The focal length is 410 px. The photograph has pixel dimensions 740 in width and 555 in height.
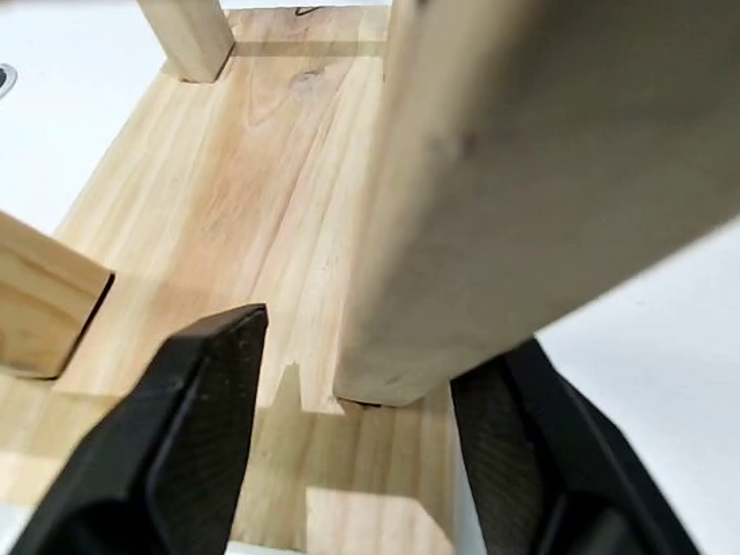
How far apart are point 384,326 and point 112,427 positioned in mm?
40

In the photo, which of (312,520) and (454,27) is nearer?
(454,27)

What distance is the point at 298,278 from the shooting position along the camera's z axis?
14.1cm

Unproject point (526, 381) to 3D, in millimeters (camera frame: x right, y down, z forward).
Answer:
(24, 16, 62)

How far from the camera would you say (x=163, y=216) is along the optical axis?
0.530 feet

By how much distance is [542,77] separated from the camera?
2.4 cm

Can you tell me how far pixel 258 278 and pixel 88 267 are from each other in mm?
57

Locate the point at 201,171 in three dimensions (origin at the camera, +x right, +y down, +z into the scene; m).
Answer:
(-0.069, -0.043, 0.173)

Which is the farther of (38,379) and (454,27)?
(38,379)

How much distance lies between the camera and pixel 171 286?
143 mm

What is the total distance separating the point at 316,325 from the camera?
0.421 feet

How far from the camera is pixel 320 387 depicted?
114mm

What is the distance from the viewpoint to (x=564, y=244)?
4.1cm

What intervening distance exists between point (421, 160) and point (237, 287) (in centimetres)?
11.6

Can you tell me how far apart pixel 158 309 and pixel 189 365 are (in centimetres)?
8.4

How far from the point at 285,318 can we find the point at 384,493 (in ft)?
0.197

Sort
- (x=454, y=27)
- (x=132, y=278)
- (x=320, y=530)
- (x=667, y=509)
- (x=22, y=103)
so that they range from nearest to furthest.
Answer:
(x=454, y=27) → (x=667, y=509) → (x=320, y=530) → (x=132, y=278) → (x=22, y=103)

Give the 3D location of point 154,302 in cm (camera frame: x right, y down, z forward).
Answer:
(-7.3, 0.9, 14.0)

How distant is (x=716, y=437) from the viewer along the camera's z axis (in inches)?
4.53

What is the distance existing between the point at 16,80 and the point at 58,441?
29.1cm

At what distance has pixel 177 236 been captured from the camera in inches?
6.10

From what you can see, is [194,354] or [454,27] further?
[194,354]

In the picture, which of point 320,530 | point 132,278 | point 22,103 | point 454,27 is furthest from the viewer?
point 22,103
